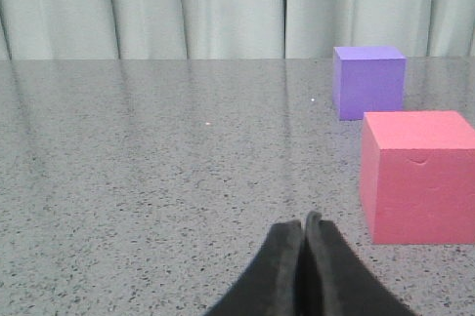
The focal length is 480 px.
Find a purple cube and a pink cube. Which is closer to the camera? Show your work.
Purple cube: at (369, 73), depth ≈ 44.5 cm
Pink cube: at (425, 159), depth ≈ 25.1 cm
Compare the depths: 25.1 < 44.5
Closer: pink cube
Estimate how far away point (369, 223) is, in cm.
28.0
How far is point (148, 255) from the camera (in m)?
0.264
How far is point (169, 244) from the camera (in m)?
0.274
